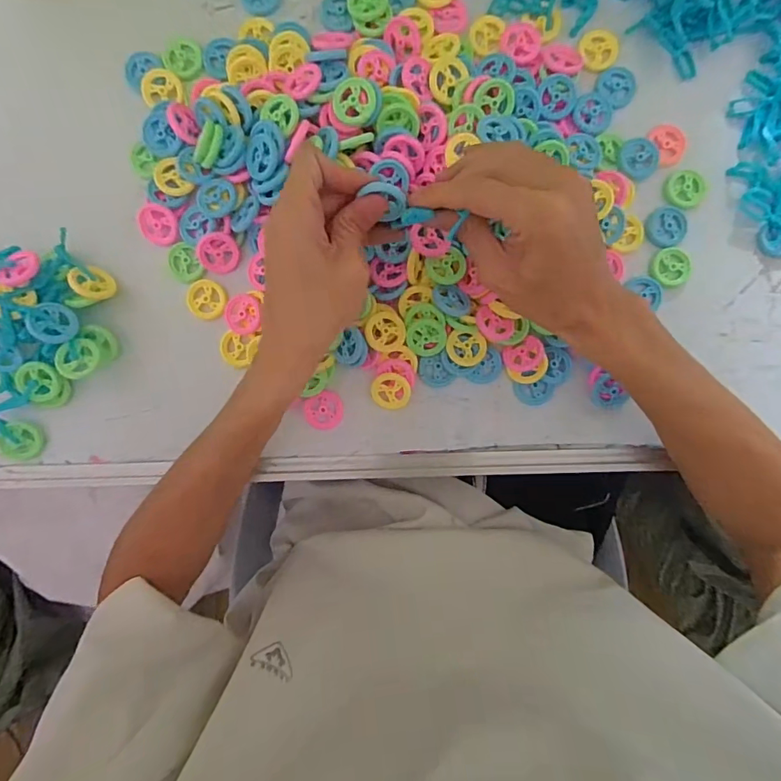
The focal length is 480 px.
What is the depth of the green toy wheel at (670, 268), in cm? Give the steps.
Opposite edges: (648, 268), (691, 268)
Real size ≈ 3.3 cm
Size in the image = 691 - 648 = 43 px
Depth = focal length × real size / size in the image = 480 × 3.3 / 43 = 36.8 cm
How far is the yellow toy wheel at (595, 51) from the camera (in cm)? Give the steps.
Opposite edges: (597, 29), (597, 72)
Real size ≈ 3.3 cm
Size in the image = 72 - 29 = 43 px
Depth = focal length × real size / size in the image = 480 × 3.3 / 43 = 36.8 cm
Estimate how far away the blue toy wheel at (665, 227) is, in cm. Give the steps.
Opposite edges: (644, 227), (687, 227)
Real size ≈ 3.2 cm
Size in the image = 687 - 644 = 43 px
Depth = focal length × real size / size in the image = 480 × 3.2 / 43 = 35.7 cm
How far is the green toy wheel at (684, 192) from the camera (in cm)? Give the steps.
Opposite edges: (662, 190), (706, 190)
Real size ≈ 3.3 cm
Size in the image = 706 - 662 = 44 px
Depth = focal length × real size / size in the image = 480 × 3.3 / 44 = 36.0 cm
